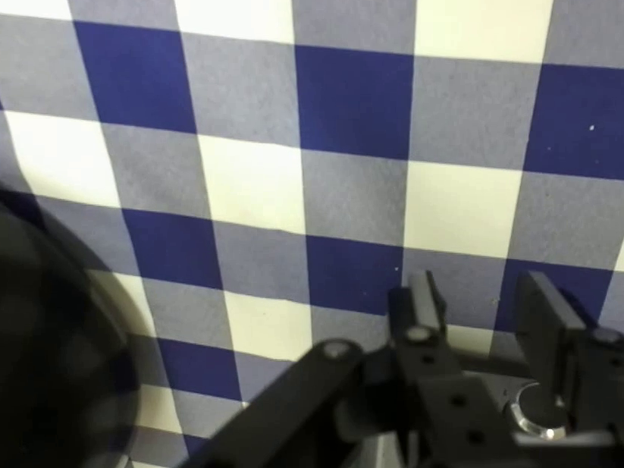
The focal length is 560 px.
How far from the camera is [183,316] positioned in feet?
0.97

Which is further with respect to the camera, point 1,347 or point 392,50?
point 1,347

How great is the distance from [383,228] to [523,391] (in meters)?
0.09

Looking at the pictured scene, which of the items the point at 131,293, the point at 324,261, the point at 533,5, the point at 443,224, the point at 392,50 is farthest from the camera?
the point at 131,293

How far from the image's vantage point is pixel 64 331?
0.26 m

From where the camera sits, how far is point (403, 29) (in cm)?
19.2

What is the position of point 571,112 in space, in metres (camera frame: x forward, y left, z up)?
(0.190, -0.092, 0.043)

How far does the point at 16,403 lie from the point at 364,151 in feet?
0.56

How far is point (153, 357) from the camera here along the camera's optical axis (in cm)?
31.9

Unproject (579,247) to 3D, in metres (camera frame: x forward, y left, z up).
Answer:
(0.215, -0.108, -0.005)

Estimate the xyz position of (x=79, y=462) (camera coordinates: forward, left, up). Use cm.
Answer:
(26.4, 10.5, -10.4)

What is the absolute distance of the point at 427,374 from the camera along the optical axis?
0.353 ft

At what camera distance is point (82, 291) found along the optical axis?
27.6 centimetres

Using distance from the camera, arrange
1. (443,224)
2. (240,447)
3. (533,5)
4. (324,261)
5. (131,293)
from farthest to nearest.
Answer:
1. (131,293)
2. (324,261)
3. (443,224)
4. (533,5)
5. (240,447)

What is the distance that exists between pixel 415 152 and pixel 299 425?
0.14m

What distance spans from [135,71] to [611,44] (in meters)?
0.18

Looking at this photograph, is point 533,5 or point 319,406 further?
point 533,5

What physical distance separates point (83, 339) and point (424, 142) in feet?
0.59

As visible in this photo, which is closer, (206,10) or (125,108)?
(206,10)

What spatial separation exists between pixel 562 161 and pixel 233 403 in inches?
8.73

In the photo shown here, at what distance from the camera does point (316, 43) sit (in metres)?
0.20

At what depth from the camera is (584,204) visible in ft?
0.68

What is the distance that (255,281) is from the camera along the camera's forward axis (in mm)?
270
